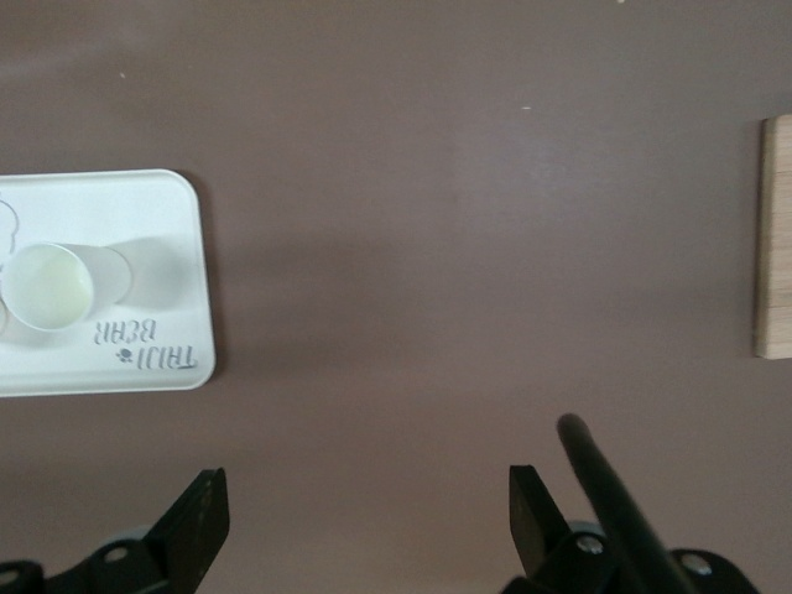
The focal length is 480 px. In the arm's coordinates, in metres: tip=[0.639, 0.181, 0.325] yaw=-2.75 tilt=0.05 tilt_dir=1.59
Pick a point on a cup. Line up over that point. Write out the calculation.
Cup: at (56, 284)
Spot straight below the gripper: (390, 306)
Offset right in the image ≈ -0.313 m
Offset up in the image ≈ 0.030 m
Image right, in the arm's axes = (cos(yaw), sin(yaw)) = (cos(-2.75), sin(-2.75)) = (-0.924, -0.382)
Image up, in the arm's axes = (-sin(yaw), cos(yaw)) = (0.382, -0.924)
Move = offset right * image right + offset up * image up = -0.313 * (-0.924, -0.382) + 0.030 * (0.382, -0.924) = (0.301, 0.092) m
Target = tip + move = (0.639, 0.181) + (0.301, 0.092) = (0.940, 0.273) m
Length of the move = sqrt(0.301^2 + 0.092^2) = 0.315 m
Lined up already (within 0.02 m)? 0.315 >= 0.02, so no
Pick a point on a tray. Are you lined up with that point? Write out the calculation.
Tray: at (150, 340)
Spot straight below the gripper: (390, 306)
Offset right in the image ≈ -0.246 m
Offset up in the image ≈ -0.033 m
Image right, in the arm's axes = (cos(yaw), sin(yaw)) = (cos(-2.75), sin(-2.75)) = (-0.924, -0.382)
Image up, in the arm's axes = (-sin(yaw), cos(yaw)) = (0.382, -0.924)
Move = offset right * image right + offset up * image up = -0.246 * (-0.924, -0.382) + (-0.033) * (0.382, -0.924) = (0.215, 0.124) m
Target = tip + move = (0.639, 0.181) + (0.215, 0.124) = (0.854, 0.305) m
Length of the move = sqrt(0.215^2 + 0.124^2) = 0.248 m
Lined up (within 0.02 m)? 0.248 >= 0.02, so no
